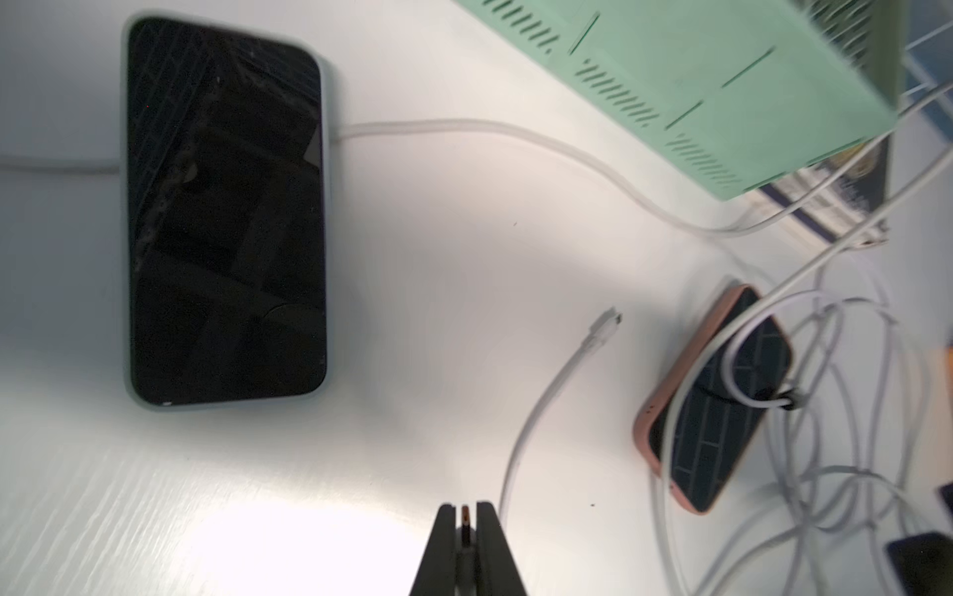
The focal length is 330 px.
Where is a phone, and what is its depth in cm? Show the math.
Location: (226, 135)
Opposite edges: (225, 30), (225, 401)
Size in pixels = 401 - 30 = 371 px
Actual size ≈ 14.1 cm
Depth = focal length · actual size / size in pixels = 330 · 14.1 / 371 = 12.5 cm
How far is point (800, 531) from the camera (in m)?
0.243
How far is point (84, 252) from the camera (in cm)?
12.5
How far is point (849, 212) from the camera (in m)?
0.264
